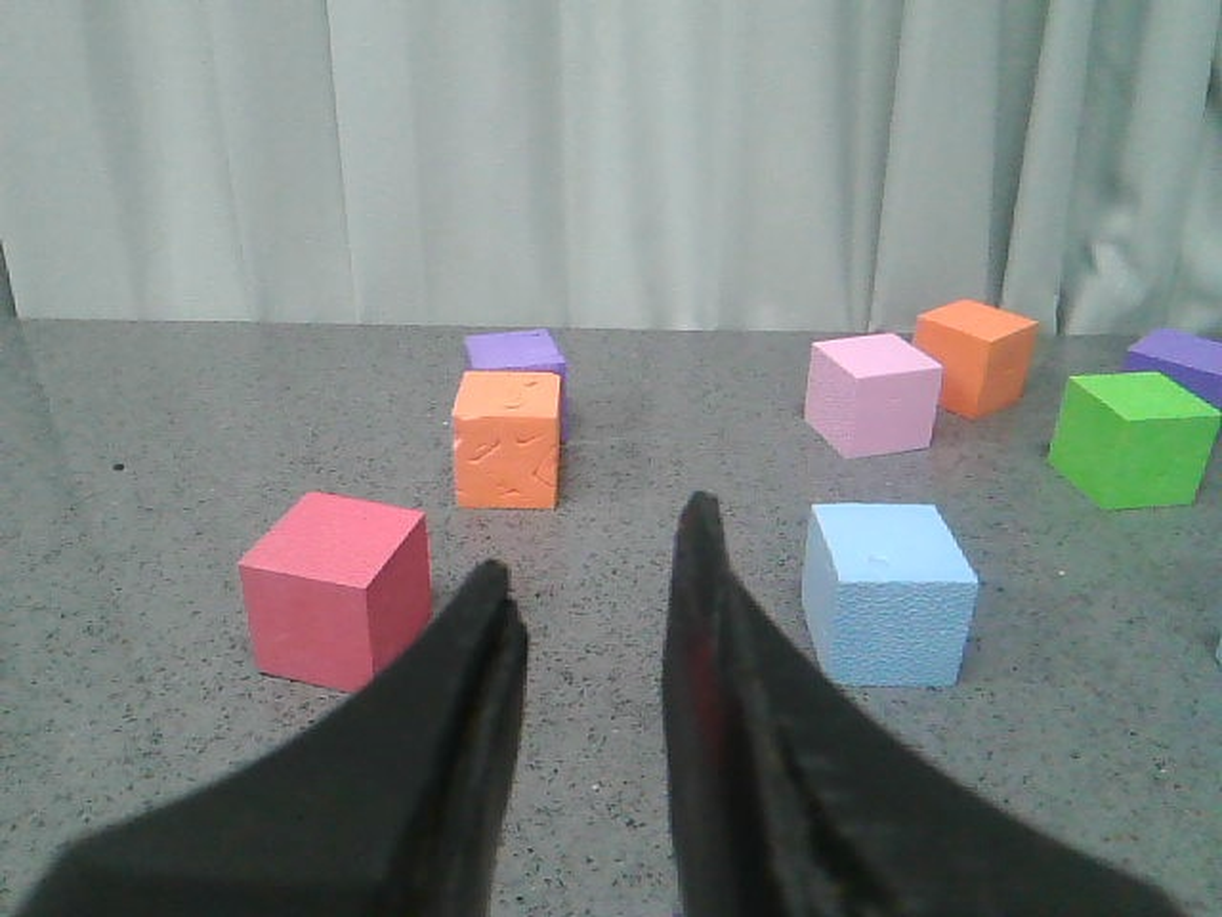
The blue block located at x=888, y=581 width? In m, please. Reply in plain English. To fit around the blue block located at x=888, y=581, the fingers should spread 0.083 m.
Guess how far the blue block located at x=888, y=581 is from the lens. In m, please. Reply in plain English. The depth of the blue block located at x=888, y=581 is 0.402 m.
